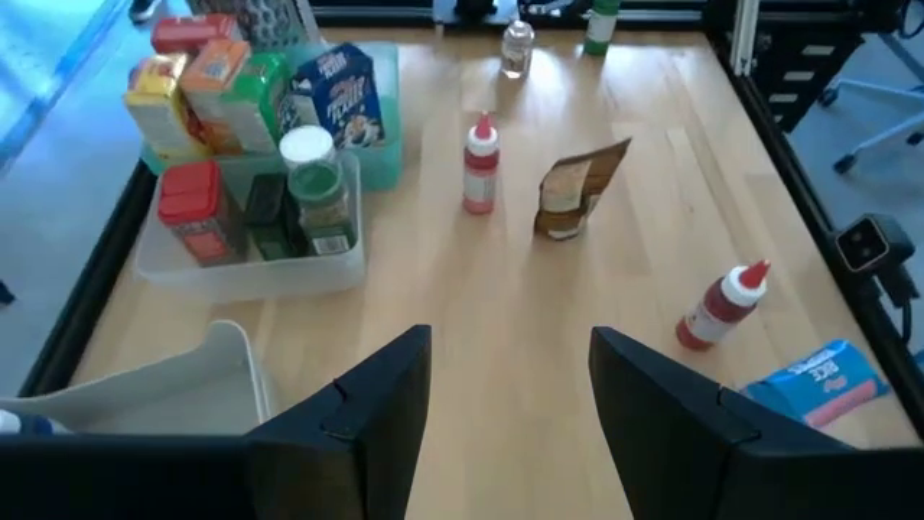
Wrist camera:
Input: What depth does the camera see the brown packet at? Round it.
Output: about 17 inches
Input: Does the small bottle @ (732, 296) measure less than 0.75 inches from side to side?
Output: nope
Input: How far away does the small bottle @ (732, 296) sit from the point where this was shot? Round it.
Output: about 14 inches
